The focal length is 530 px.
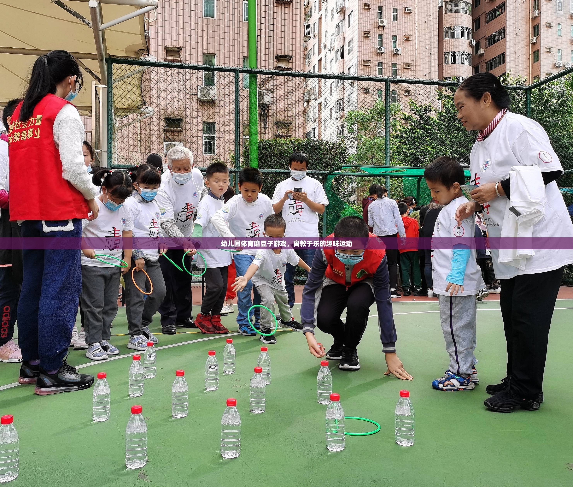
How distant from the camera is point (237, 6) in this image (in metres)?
25.9

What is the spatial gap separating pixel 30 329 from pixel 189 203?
8.80 ft

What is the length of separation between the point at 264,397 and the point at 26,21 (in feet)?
24.7

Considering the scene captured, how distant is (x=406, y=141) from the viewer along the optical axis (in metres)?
29.5

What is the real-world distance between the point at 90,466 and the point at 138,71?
8236 millimetres

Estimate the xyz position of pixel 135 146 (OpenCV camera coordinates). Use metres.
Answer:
(-5.59, -3.60, 19.56)

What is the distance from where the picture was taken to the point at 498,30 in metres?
51.8

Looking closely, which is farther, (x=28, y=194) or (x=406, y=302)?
(x=406, y=302)

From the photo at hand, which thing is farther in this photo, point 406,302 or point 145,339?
point 406,302

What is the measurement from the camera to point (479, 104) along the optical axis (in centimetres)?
359

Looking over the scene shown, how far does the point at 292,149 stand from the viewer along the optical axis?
17.5m

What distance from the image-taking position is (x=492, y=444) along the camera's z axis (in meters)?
2.86

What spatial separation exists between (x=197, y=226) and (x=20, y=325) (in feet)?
8.00

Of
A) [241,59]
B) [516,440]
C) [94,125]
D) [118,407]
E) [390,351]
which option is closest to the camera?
[516,440]

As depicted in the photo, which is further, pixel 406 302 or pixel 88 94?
pixel 88 94

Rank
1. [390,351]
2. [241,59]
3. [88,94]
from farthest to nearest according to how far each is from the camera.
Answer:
[241,59]
[88,94]
[390,351]

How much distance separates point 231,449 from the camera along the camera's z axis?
2.68 metres

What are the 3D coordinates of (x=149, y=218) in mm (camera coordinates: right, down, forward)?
(-1444, -267, 5559)

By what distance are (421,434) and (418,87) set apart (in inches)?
427

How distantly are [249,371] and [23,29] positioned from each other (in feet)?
23.5

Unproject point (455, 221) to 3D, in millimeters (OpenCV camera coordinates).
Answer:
(1227, -158, 3840)

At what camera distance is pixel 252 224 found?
20.6 ft

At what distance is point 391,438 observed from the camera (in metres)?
2.92
